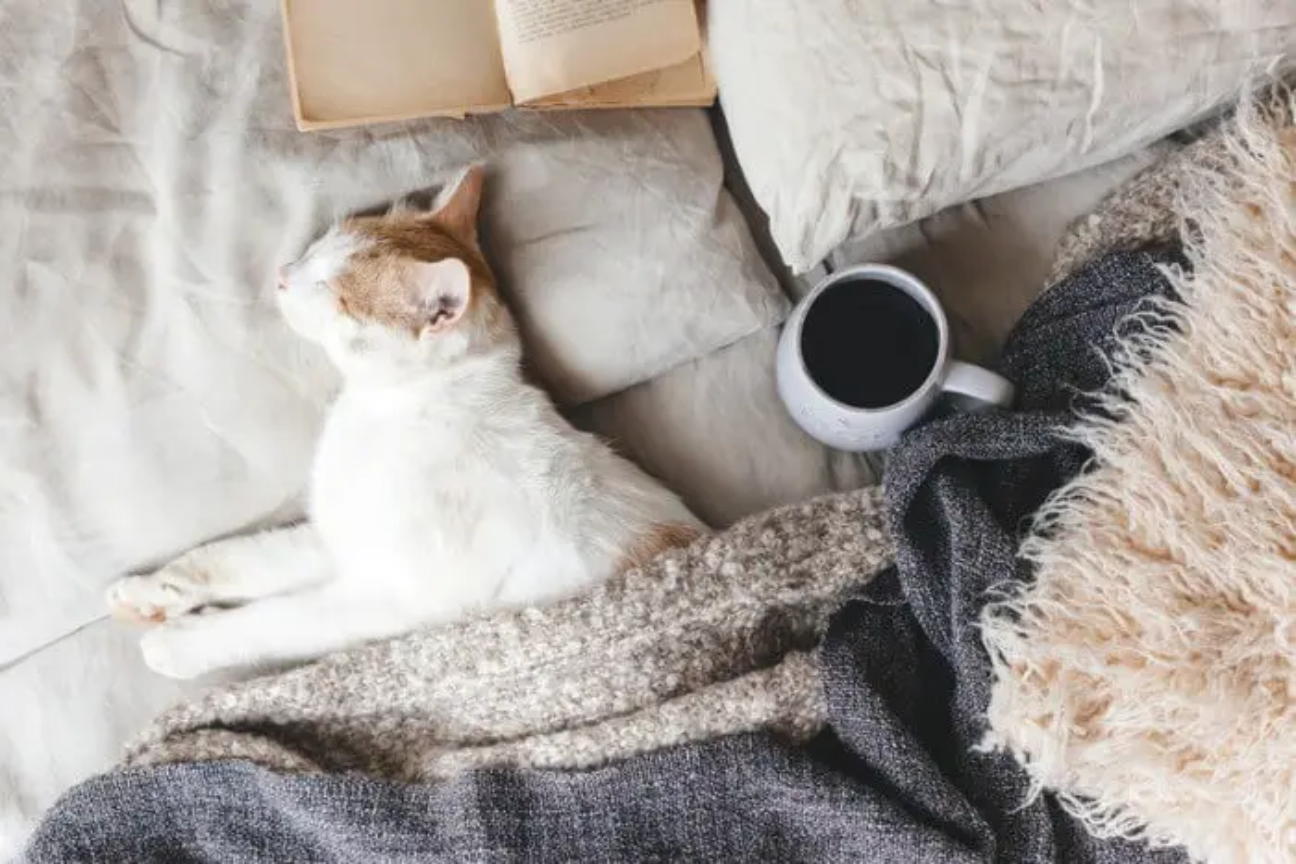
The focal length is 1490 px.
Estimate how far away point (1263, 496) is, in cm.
68.5
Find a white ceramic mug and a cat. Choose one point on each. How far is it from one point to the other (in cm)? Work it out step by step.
White ceramic mug: at (885, 417), depth ≈ 76.9 cm
Cat: at (408, 470), depth ≈ 80.3 cm
Difference across the image ≈ 25.3 cm
Depth difference = 80.3 − 76.9 = 3.4 cm
Total distance = √(difference across the image² + depth difference²) = √(25.3² + 3.4²) = 25.5 cm
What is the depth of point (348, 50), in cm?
78.0
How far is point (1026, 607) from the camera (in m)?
0.72
